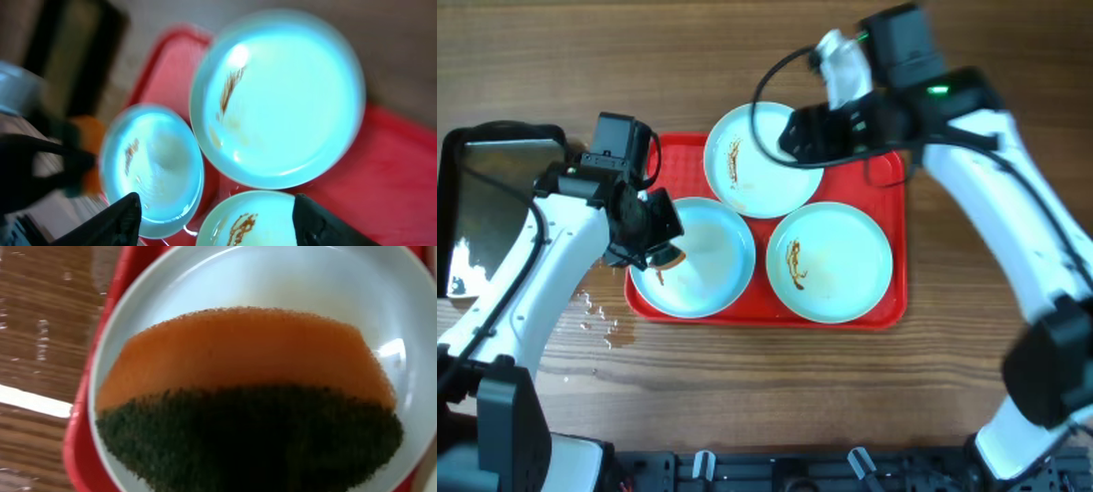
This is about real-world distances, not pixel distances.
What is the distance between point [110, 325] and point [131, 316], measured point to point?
1.2 cm.
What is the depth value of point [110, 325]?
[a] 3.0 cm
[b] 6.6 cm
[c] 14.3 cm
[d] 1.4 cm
c
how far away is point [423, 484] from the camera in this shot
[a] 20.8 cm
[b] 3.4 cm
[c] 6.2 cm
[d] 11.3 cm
a
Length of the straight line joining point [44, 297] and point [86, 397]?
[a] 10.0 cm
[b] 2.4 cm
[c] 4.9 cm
c
